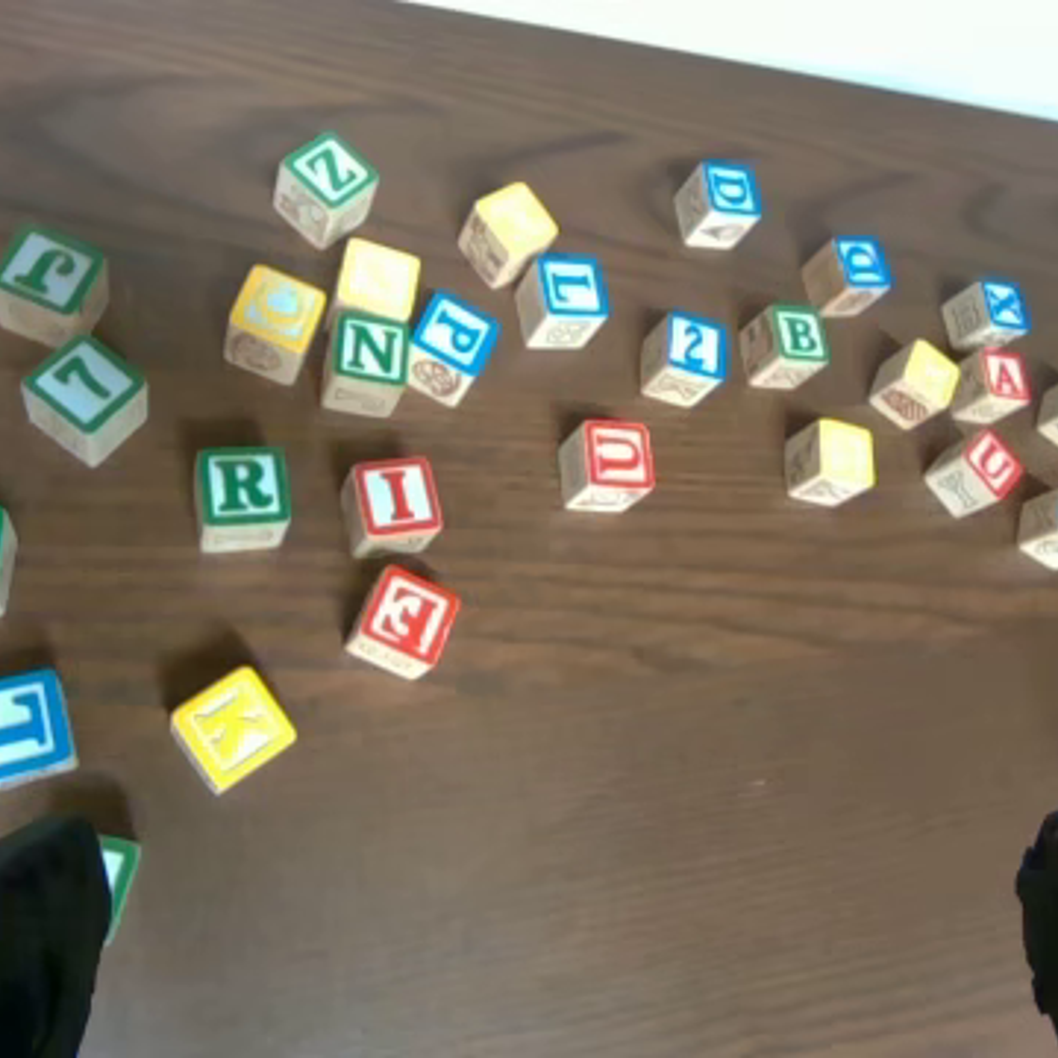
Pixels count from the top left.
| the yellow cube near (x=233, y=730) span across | 3.2 centimeters |
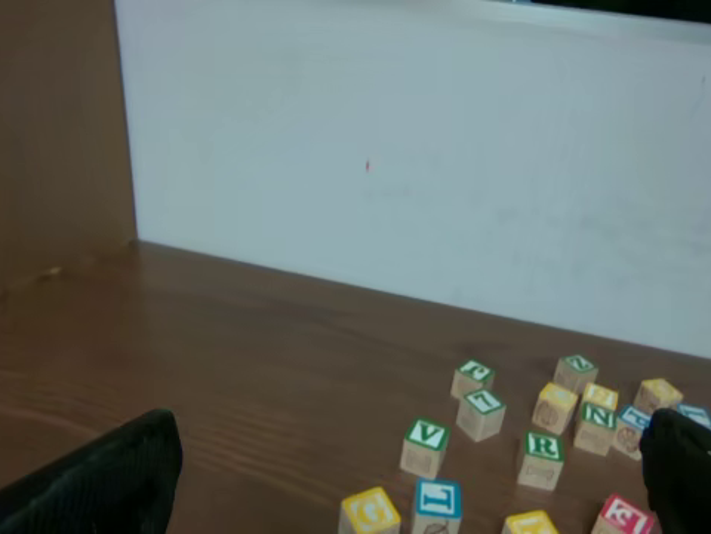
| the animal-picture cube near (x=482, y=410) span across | 4.2 centimeters |
